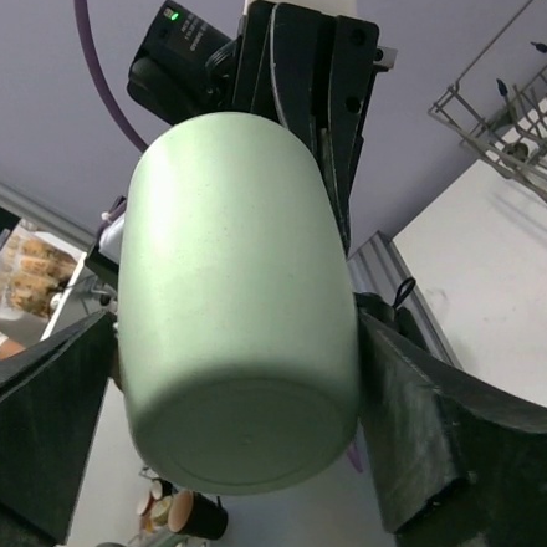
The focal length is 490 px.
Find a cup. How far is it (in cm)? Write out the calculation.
Location: (200, 517)
Endpoints: (171, 508), (226, 524)
Size in the image = √((226 − 171)² + (524 − 508)²) = 57 px
Real size ≈ 9.4 cm
Distance = focal length × real size / size in the image = 490 × 9.4 / 57 = 80.8 cm
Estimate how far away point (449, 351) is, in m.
0.618
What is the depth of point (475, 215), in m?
0.703
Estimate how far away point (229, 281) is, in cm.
11.4
